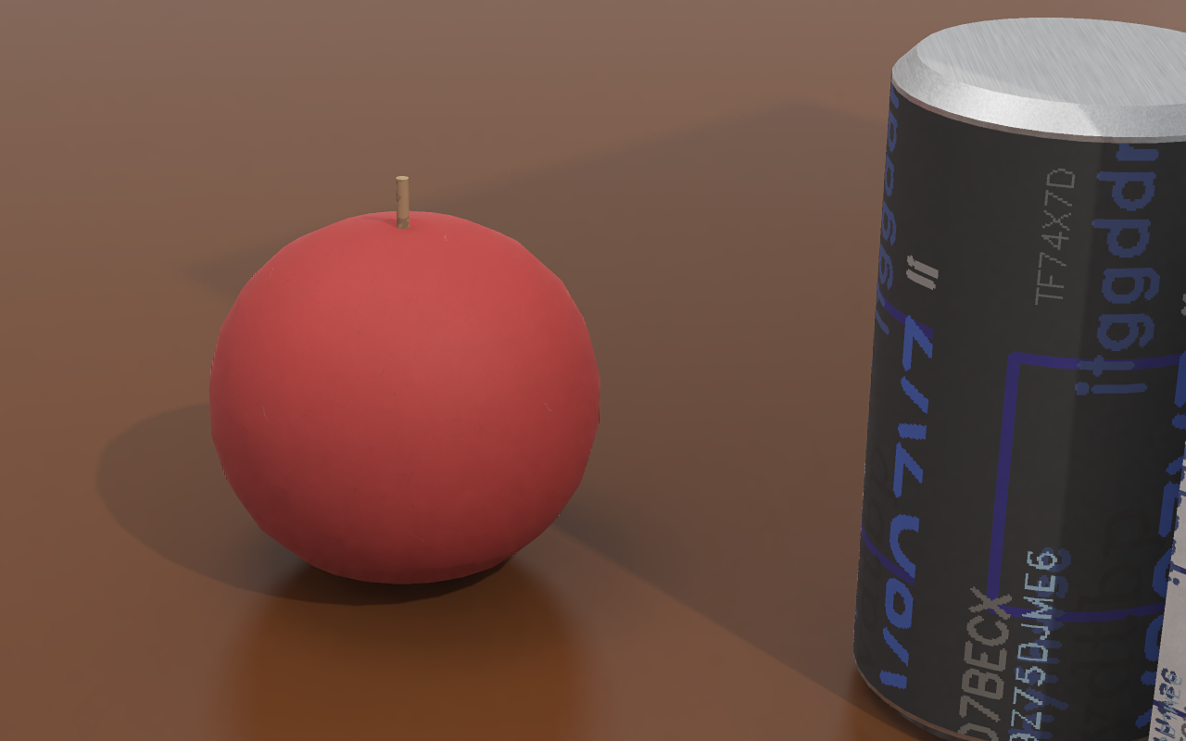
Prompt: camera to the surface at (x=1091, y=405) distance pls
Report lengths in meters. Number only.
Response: 0.390

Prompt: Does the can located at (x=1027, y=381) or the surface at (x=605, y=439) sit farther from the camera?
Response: surface at (x=605, y=439)

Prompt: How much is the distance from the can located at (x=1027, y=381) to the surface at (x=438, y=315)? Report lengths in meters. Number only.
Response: 0.115

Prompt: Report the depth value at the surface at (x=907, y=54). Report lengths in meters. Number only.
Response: 0.410

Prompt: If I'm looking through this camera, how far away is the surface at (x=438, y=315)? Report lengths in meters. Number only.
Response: 0.443

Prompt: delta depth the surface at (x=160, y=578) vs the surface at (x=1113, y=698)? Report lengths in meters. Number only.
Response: 0.067

